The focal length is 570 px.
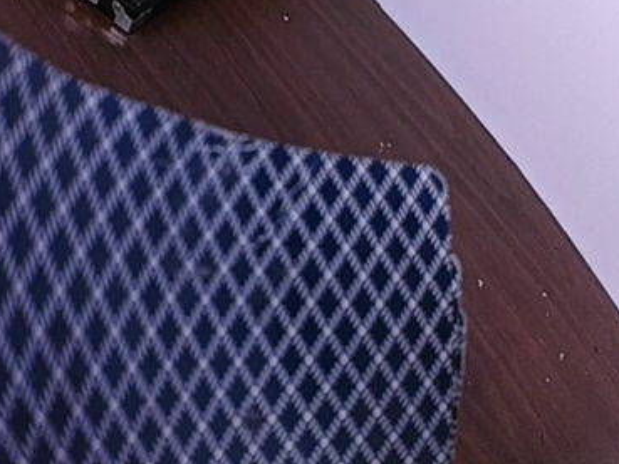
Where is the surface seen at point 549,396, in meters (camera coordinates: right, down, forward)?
(0.205, 0.139, 0.443)

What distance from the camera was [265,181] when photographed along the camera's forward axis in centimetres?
6.5

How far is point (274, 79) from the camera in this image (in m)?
0.436

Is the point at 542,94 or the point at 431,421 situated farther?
the point at 542,94

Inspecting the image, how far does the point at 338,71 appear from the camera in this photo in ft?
1.570

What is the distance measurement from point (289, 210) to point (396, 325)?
0.019 meters

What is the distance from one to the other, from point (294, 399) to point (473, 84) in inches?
21.40

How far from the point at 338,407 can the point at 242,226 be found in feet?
0.080

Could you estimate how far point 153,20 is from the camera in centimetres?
40.1

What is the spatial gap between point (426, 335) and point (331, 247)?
0.057ft

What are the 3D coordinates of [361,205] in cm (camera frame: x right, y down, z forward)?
(0.6, -0.3, 6.8)

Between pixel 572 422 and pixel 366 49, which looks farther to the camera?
pixel 366 49

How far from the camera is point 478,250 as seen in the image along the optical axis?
47.0cm

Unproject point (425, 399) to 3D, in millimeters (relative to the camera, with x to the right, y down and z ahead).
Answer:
(15, 21, 70)

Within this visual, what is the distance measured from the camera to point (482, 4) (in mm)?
506

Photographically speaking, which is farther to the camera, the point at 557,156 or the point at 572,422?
the point at 557,156

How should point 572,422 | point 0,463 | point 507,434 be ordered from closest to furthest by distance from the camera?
1. point 0,463
2. point 507,434
3. point 572,422

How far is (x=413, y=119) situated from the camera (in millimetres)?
501

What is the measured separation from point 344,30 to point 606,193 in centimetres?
30.3

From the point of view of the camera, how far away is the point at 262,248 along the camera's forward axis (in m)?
0.064

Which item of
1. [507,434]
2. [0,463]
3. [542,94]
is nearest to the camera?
[0,463]

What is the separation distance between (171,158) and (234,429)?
31 mm

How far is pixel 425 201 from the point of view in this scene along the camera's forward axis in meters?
0.071
